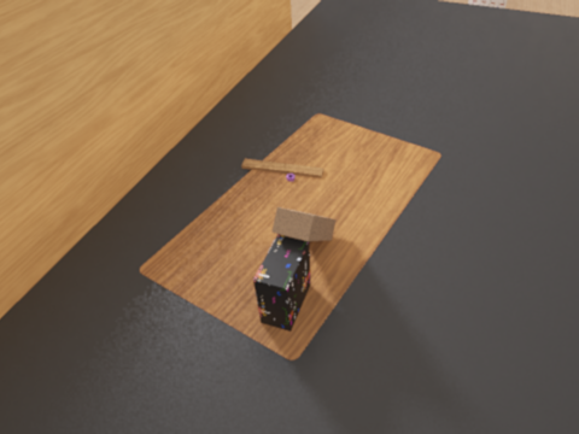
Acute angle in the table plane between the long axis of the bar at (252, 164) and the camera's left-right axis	14°
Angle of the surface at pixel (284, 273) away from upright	90°
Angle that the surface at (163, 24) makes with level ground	90°
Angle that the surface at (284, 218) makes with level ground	44°
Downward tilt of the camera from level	44°
